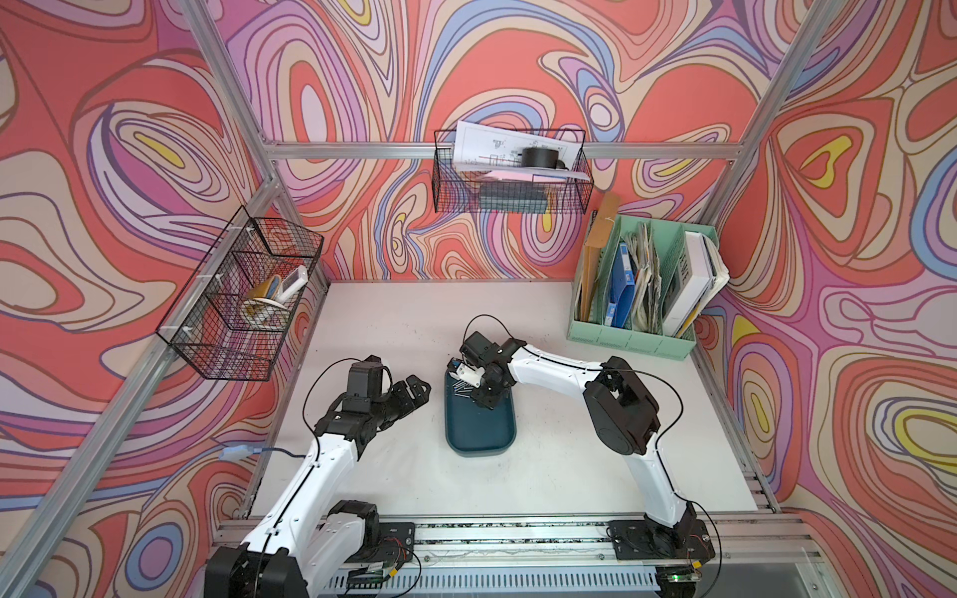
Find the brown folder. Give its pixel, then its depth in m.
(602, 226), 0.879 m
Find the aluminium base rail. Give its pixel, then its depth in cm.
(495, 555), 73.9 cm
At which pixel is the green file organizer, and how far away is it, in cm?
(626, 284), 91.8 cm
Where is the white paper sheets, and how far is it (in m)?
(477, 147), 0.874 m
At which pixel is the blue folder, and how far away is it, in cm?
(625, 285), 91.8 cm
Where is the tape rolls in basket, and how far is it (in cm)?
(275, 290), 76.9 cm
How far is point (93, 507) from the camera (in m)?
0.523
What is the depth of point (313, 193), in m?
1.014
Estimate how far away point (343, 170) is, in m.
0.967
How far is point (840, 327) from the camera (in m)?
0.681
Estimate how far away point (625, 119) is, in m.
0.886
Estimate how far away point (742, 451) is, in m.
0.899
